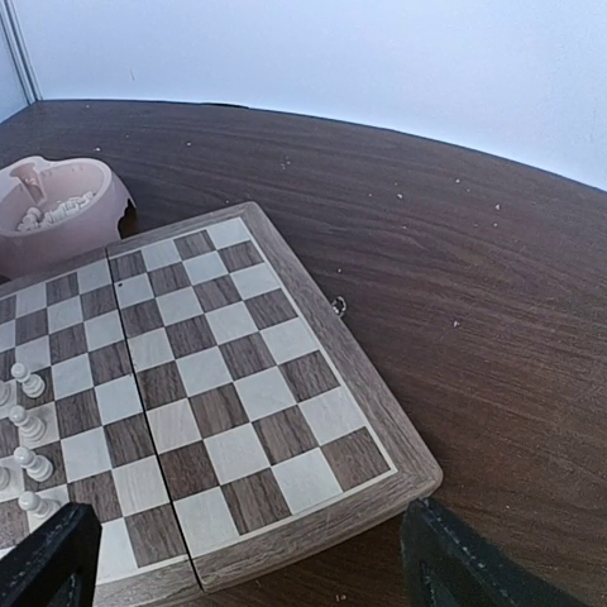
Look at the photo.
1. What's the spacing between the jaw tips and the chessboard near (233, 439), in cm?
14.8 cm
